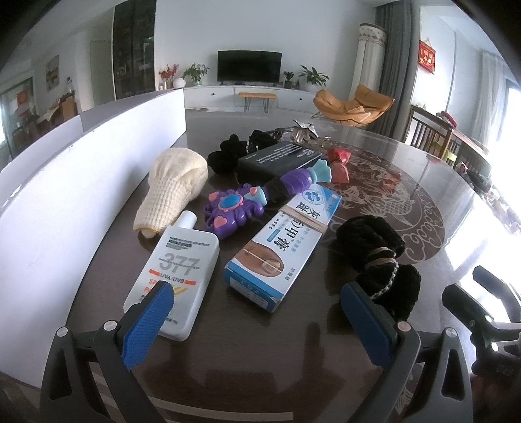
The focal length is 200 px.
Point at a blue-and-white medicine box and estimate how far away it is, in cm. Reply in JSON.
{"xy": [283, 247], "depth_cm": 15.7}
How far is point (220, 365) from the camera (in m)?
0.11
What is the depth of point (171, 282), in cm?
13.7
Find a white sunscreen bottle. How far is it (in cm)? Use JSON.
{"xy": [176, 273], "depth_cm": 14.4}
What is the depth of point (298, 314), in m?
0.14
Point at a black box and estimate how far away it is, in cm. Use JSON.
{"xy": [277, 158], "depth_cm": 25.3}
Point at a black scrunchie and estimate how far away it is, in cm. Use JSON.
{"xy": [377, 260], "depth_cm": 13.3}
